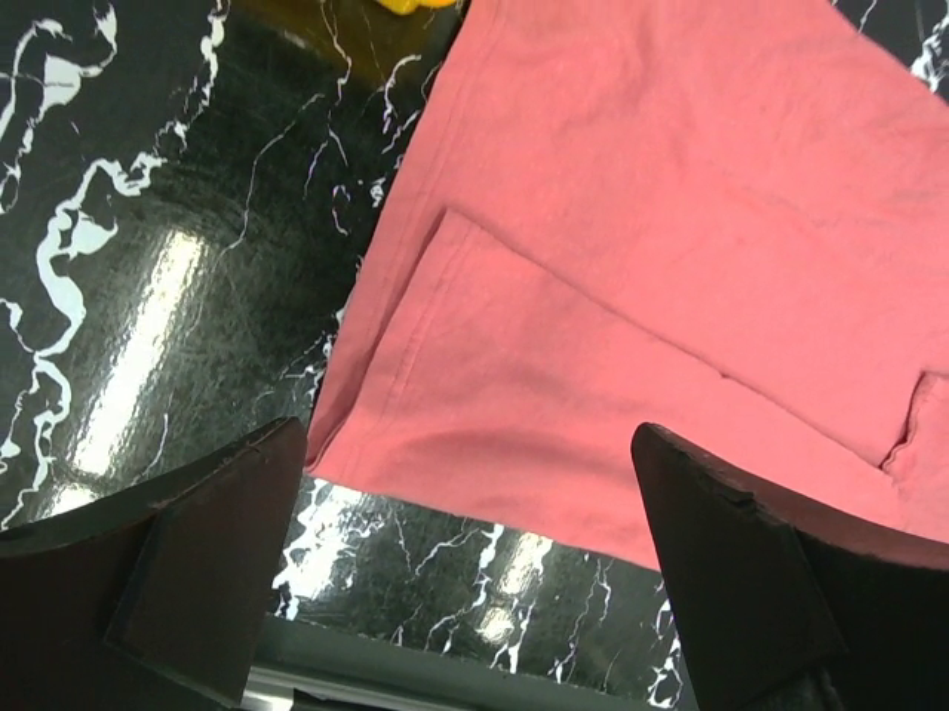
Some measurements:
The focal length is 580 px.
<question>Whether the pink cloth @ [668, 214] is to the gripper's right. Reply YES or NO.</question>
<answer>YES</answer>
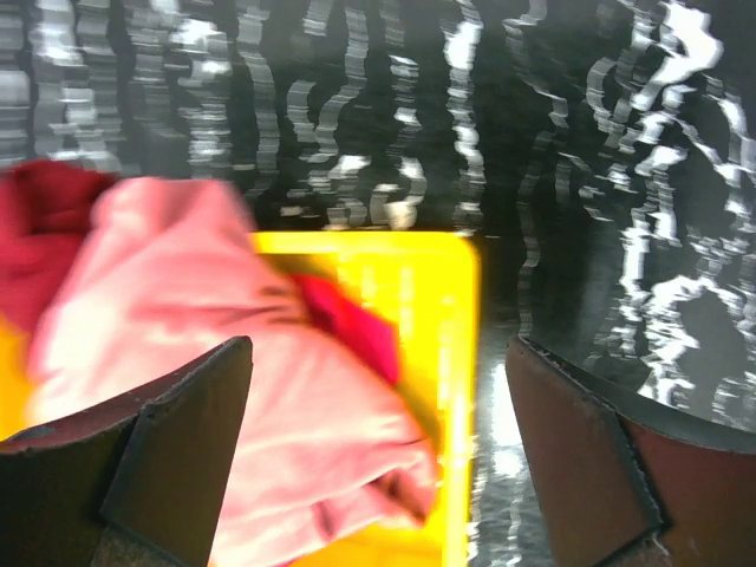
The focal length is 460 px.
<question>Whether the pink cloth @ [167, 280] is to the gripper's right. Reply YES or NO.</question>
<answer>NO</answer>
